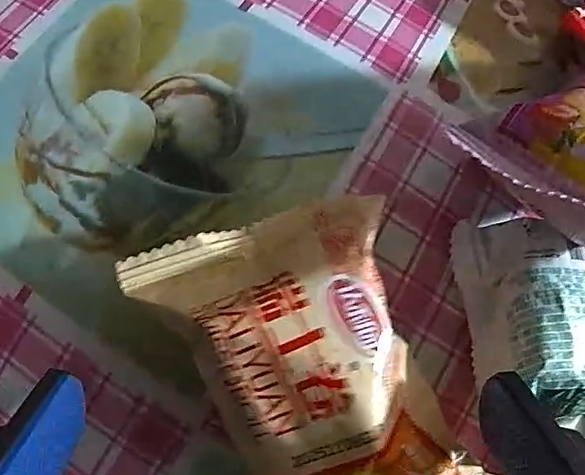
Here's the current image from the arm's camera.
Prompt: How far is the surface at (387,420) from where the picture was taken (cm)? Round it.
Response: 10 cm

Prompt: Could you estimate how far the surface at (349,368) is from the camera (cm)? Round it.
Response: 10 cm

Prompt: I'm trying to tell which is farther from the camera, the surface at (266,195) or the surface at (170,251).
Response: The surface at (266,195)

Prompt: Tell me if the surface at (475,222) is farther away than the surface at (432,53). Answer yes or no.
Response: No

Prompt: For this image, determine the depth of the surface at (295,91). Give it in cm. Round it.
Response: 16 cm

